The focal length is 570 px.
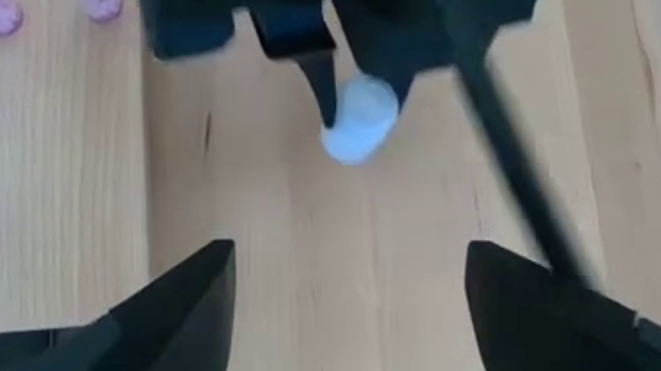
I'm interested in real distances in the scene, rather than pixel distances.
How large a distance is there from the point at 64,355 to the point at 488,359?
6.7 centimetres

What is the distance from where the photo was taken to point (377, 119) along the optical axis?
0.29 metres

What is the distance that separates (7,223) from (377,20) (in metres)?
0.23

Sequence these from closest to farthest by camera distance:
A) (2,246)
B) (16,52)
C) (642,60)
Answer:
1. (2,246)
2. (16,52)
3. (642,60)

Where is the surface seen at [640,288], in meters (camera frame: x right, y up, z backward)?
(0.186, -0.062, -0.357)

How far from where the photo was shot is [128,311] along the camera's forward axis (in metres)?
0.07

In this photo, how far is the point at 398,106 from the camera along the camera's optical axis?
0.30 meters

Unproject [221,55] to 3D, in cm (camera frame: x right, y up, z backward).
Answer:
(-7.2, 8.5, -36.9)

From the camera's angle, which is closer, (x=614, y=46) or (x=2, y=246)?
(x=2, y=246)

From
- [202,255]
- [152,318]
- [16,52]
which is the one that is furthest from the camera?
[16,52]

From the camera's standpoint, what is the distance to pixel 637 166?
373 millimetres

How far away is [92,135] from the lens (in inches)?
12.05

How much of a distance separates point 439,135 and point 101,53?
0.21 m

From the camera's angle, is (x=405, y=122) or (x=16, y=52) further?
(x=405, y=122)

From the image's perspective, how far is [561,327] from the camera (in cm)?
7.6

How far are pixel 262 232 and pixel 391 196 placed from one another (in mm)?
83

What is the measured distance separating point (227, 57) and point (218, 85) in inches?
0.80

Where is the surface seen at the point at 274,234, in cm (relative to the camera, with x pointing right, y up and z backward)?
(-3.5, -2.9, -34.8)

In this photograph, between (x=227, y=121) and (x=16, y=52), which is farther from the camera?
(x=227, y=121)

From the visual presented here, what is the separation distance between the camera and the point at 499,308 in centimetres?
9.2

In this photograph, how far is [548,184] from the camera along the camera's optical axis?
0.37 m

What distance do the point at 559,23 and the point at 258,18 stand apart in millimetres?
248

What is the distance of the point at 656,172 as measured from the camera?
0.37 metres
